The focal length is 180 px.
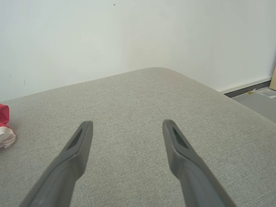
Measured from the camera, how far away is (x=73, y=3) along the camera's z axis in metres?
0.605

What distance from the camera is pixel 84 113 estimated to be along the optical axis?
350mm

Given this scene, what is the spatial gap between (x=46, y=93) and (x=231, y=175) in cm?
45.5

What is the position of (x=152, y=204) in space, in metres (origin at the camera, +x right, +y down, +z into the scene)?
(0.017, 0.120, 0.197)

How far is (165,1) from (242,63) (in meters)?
0.521

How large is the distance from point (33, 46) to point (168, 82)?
19.12 inches

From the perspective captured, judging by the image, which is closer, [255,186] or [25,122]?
[255,186]

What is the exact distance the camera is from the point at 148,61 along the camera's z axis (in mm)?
765

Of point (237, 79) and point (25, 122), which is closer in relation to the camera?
point (25, 122)

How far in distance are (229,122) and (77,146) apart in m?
0.286

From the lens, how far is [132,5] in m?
0.666

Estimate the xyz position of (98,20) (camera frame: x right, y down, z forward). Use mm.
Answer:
(-141, -293, 649)

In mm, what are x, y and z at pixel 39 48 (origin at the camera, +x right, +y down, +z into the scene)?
(-344, -190, 621)

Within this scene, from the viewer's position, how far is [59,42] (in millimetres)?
634

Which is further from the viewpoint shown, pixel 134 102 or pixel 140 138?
pixel 134 102

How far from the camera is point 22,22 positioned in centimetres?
57.8

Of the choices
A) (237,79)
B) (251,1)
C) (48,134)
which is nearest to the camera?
(48,134)

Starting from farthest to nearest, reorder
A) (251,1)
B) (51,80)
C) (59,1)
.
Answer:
(251,1) > (51,80) > (59,1)

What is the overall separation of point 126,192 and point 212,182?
0.169m

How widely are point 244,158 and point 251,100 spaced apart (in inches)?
32.75

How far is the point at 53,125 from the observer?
32.0 centimetres

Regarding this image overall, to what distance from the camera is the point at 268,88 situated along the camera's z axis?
41.60 inches

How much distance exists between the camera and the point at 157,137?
0.919ft
